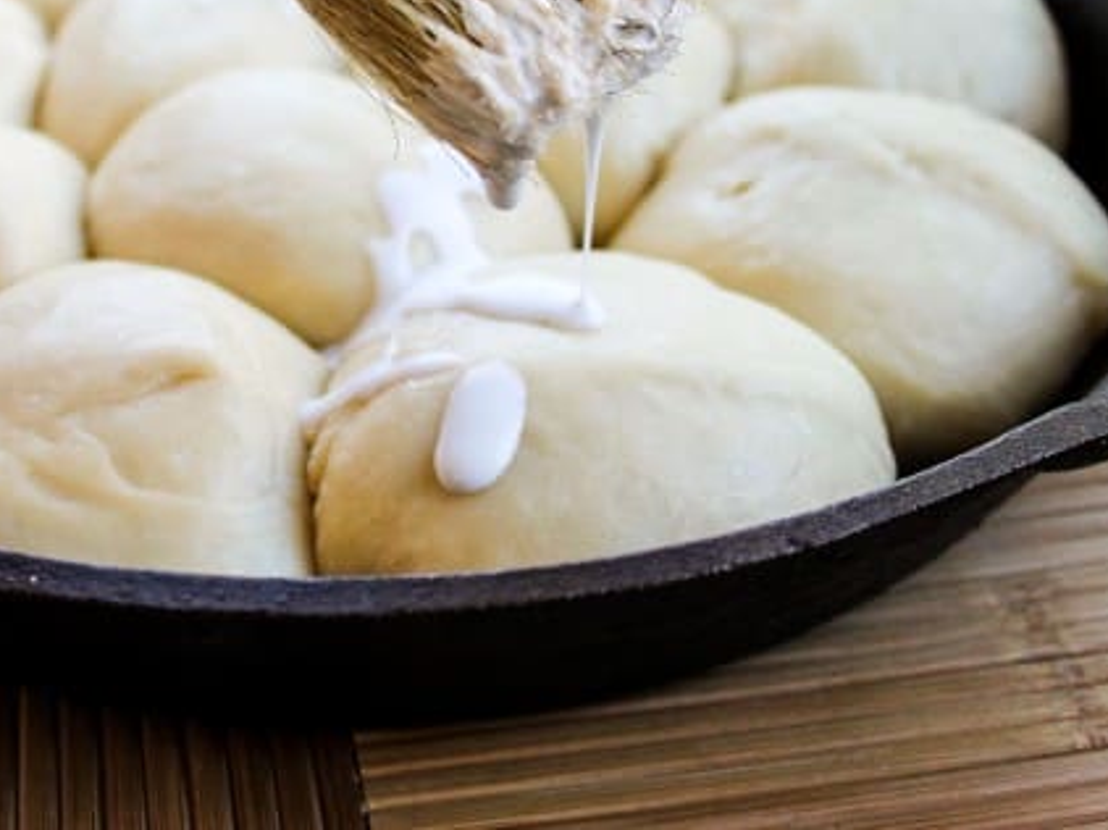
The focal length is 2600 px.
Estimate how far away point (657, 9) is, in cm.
29.7
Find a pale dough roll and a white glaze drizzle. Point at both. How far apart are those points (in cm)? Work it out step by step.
Pale dough roll: at (599, 432), depth ~ 32.5 cm
White glaze drizzle: at (450, 284), depth ~ 35.9 cm
Difference in the image plane ~ 2.6 cm
Depth difference = 35.9 - 32.5 = 3.4 cm
Distance = sqrt(difference in the image plane**2 + depth difference**2) = sqrt(2.6**2 + 3.4**2) = 4.3 cm
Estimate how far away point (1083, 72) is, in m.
0.42
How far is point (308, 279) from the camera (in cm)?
36.4
